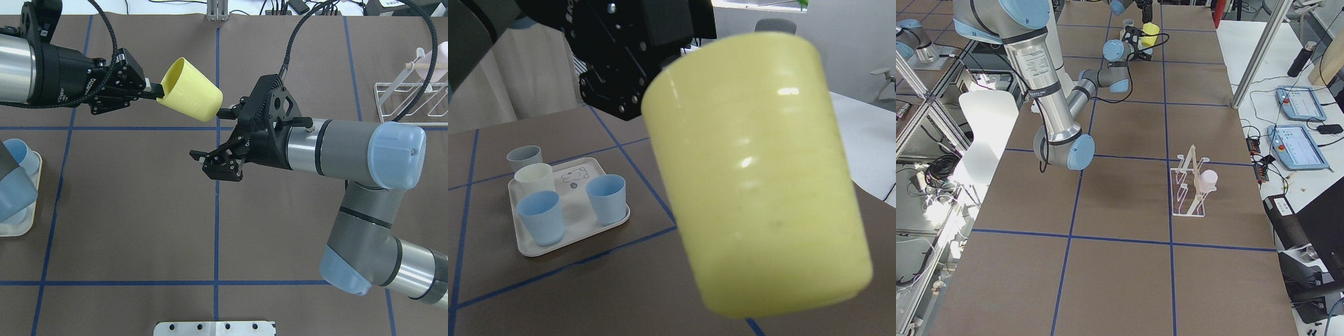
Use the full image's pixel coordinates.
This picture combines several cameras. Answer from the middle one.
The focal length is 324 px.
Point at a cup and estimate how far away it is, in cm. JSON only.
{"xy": [763, 176], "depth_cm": 12.4}
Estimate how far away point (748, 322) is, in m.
0.460
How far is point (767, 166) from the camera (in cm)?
12.4
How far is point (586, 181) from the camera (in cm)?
79.7
